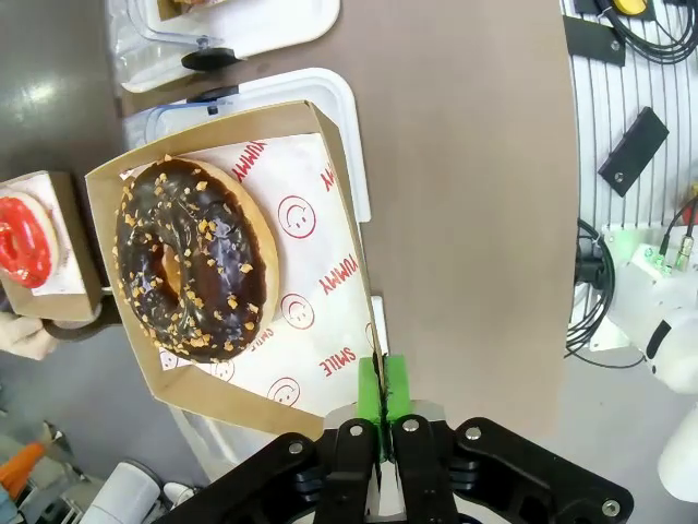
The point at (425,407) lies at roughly 119 mm from the camera.
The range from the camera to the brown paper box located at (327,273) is 148 mm.
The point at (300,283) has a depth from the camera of 152 mm.
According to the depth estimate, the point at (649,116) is 460 mm from the camera.
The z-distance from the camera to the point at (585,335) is 602 mm.
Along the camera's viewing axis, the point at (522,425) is 574 mm out.
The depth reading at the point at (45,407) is 2603 mm.
